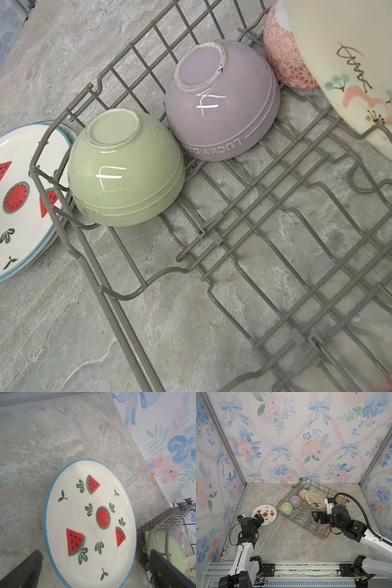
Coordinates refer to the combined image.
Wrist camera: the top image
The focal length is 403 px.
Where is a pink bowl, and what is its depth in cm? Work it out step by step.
Position in the image: (287, 59)
Opposite edges: (268, 11), (300, 89)
Apparent size = √((300 - 268)² + (89 - 11)²) = 84 px
Actual size ≈ 7.6 cm
Depth = focal length × actual size / apparent size = 403 × 7.6 / 84 = 36.5 cm
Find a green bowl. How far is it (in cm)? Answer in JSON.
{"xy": [125, 168], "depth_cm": 34.6}
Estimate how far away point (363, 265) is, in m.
0.304
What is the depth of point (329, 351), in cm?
28.8
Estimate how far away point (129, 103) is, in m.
0.508
